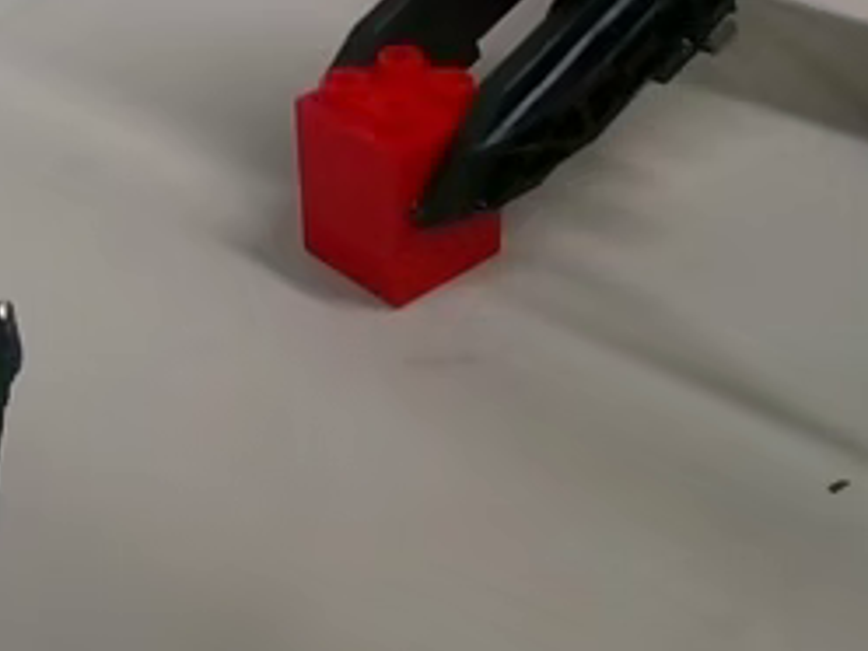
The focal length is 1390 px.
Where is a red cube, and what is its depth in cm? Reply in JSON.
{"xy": [397, 169], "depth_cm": 27.0}
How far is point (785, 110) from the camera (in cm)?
36.1
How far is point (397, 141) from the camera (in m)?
0.270
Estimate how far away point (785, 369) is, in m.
0.277
